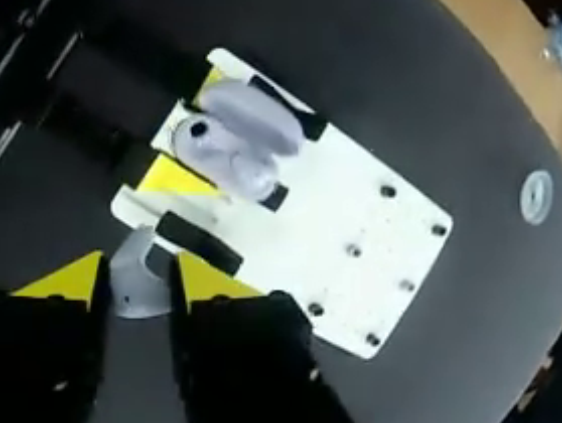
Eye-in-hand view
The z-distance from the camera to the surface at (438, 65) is 40 cm.
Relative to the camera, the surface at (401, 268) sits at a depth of 41 cm.
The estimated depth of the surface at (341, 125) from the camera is 37 cm.
